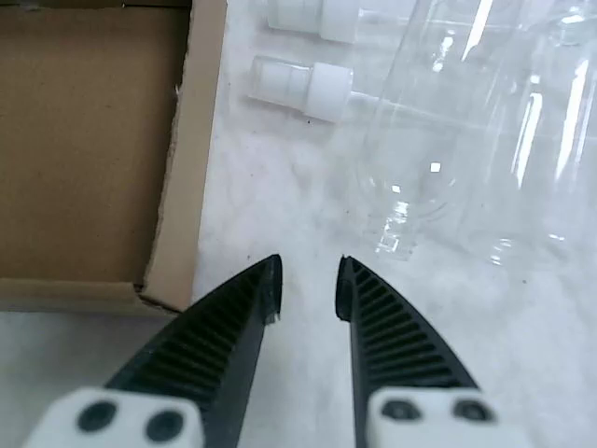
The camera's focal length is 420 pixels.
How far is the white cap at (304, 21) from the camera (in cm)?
19.8
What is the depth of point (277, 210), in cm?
17.7
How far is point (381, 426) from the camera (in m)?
0.071
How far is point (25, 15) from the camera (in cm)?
20.6
